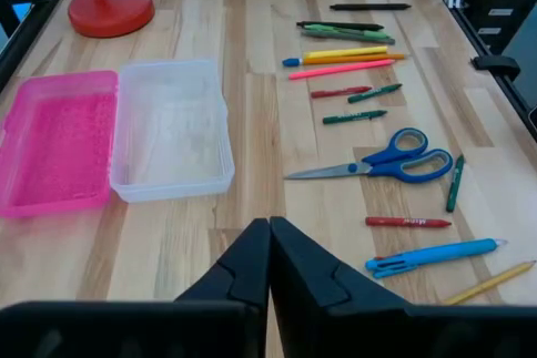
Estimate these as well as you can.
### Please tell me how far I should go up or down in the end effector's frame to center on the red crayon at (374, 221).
Down by 121 mm

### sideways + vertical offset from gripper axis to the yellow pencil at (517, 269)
Right by 261 mm, then down by 150 mm

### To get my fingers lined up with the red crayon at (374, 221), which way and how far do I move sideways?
Right by 133 mm

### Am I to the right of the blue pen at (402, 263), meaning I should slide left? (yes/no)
No

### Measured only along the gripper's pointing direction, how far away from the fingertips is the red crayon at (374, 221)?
241 mm

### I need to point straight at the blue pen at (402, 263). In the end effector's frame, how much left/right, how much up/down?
Right by 148 mm, then down by 144 mm

